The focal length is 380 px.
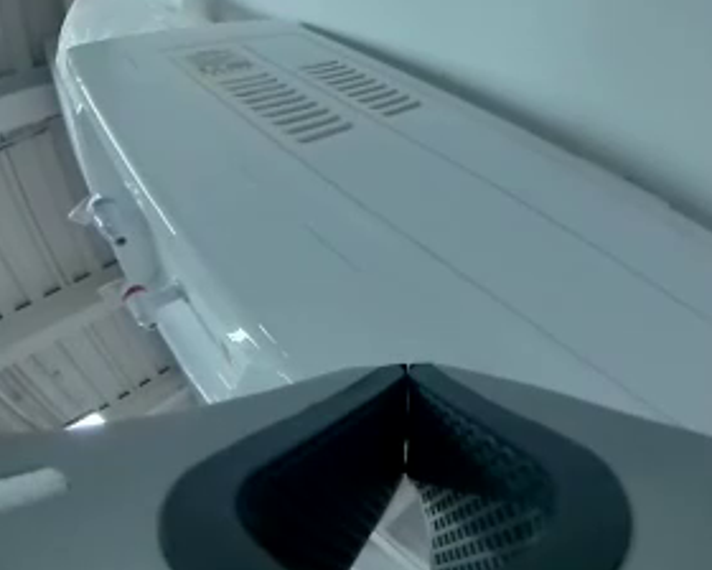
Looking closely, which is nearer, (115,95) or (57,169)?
(115,95)

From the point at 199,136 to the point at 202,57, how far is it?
0.15 meters

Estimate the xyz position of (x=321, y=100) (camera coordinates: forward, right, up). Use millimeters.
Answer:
(274, -30, 139)

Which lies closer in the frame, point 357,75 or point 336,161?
point 336,161

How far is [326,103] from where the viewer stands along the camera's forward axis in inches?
10.71

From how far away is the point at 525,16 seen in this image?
9.45 inches

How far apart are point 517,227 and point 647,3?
0.19m

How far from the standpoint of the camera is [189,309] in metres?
0.41

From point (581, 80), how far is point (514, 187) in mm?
121

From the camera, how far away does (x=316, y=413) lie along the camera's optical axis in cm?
9.0

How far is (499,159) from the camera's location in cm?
24.4

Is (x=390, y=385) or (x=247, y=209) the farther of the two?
(x=247, y=209)

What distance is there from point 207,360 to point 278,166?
0.884 feet

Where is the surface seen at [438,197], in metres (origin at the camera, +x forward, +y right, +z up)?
(0.210, 0.046, 0.048)

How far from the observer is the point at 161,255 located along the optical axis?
1.302 ft

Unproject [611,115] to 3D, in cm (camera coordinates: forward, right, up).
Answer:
(23.6, 19.6, 12.2)

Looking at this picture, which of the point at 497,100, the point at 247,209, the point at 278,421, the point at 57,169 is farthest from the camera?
the point at 57,169

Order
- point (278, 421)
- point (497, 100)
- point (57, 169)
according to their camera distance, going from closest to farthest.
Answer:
point (278, 421)
point (497, 100)
point (57, 169)

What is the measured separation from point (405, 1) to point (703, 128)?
29.4 cm

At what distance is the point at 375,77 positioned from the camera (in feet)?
1.04

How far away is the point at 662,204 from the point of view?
231 millimetres

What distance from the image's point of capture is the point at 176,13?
0.47 m

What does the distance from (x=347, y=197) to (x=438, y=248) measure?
0.06m
